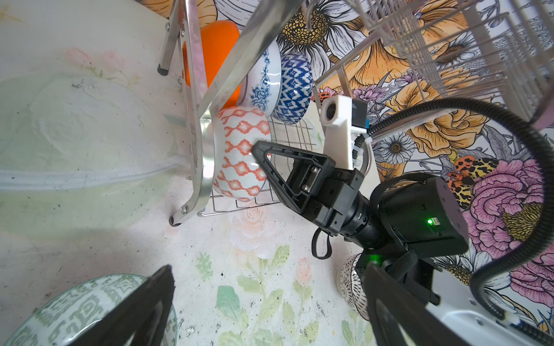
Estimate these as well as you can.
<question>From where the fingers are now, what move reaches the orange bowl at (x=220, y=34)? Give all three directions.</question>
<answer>It needs 5.5 cm to the left, 11.6 cm up and 20.9 cm forward.</answer>
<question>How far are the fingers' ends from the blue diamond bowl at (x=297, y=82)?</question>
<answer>The blue diamond bowl at (x=297, y=82) is 27.5 cm away.</answer>
